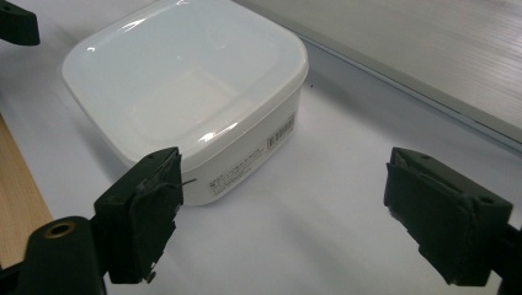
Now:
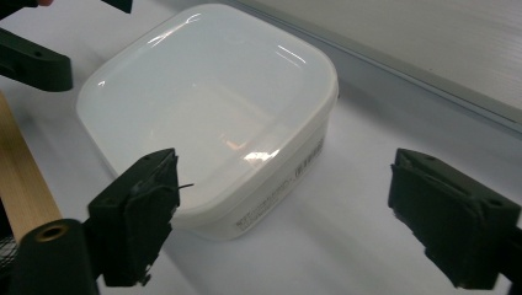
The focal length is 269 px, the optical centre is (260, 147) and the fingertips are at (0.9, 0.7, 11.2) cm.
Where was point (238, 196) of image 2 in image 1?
[211, 150]
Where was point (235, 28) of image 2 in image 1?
[221, 12]
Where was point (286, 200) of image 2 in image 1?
[259, 172]
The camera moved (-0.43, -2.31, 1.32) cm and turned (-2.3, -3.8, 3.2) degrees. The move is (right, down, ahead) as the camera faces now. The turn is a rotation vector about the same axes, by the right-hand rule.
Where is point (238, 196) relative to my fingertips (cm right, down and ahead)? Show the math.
In image 1: (211, 150)
Lens distortion: small
Without the rotation = (211, 150) rotated by (2.3, 3.8, -3.2) degrees = (229, 141)
Parallax in y = 141 - 196 = -55 px
Pixels from centre = 141 - 147 = -6 px
Depth = (focal length * move down - pixels from centre * move ahead) / parallax = (269 * (-2.31) - (-6) * 1.32) / (-55) = (-621.39 - (-7.92)) / (-55) = -613.47 / (-55) = 11.2 cm
Right of the camera = (x - centre x) * depth / focal length = (238 - 260) * 11.2 / 269 = -0.9 cm
Down from the camera = (y - centre y) * depth / focal length = (196 - 147) * 11.2 / 269 = 2.0 cm
Offset = (right, down, depth) - fingertips = (-0.9, 2.0, 11.2) - (0.9, 0.7, 11.2) = (-1.8, 1.3, 0.0) cm
Between the fingers? maybe
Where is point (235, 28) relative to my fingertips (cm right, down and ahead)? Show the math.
In image 1: (221, 12)
Lens distortion: small
Without the rotation = (221, 12) rotated by (2.3, 3.8, -3.2) degrees = (231, 1)
Parallax in y = 1 - 28 = -27 px
Pixels from centre = 1 - 147 = -146 px
Depth = (focal length * move down - pixels from centre * move ahead) / parallax = (269 * (-2.31) - (-146) * 1.32) / (-27) = (-621.39 - (-192.72)) / (-27) = -428.67 / (-27) = 15.9 cm
Right of the camera = (x - centre x) * depth / focal length = (235 - 260) * 15.9 / 269 = -1.5 cm
Down from the camera = (y - centre y) * depth / focal length = (28 - 147) * 15.9 / 269 = -7.0 cm
Offset = (right, down, depth) - fingertips = (-1.5, -7.0, 15.9) - (0.9, 0.7, 11.2) = (-2.4, -7.7, 4.7) cm
Between the fingers? no
